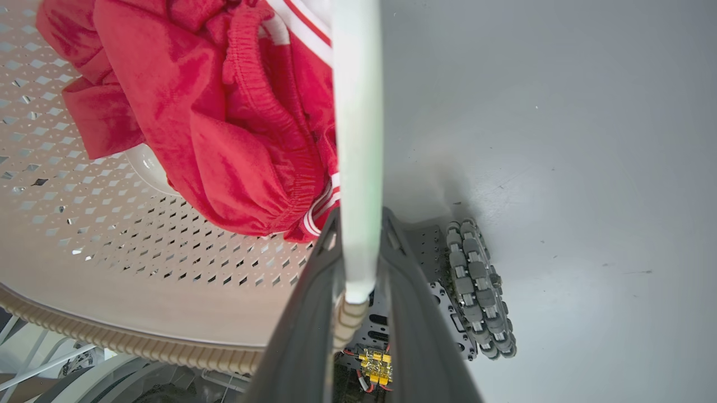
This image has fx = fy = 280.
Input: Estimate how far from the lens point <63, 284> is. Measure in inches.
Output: 7
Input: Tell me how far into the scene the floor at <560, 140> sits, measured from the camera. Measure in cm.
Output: 19
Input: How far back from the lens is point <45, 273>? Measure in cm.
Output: 17
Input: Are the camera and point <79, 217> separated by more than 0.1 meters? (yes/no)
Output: yes
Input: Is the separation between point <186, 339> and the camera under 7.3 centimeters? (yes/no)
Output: no
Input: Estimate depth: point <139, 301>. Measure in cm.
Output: 17
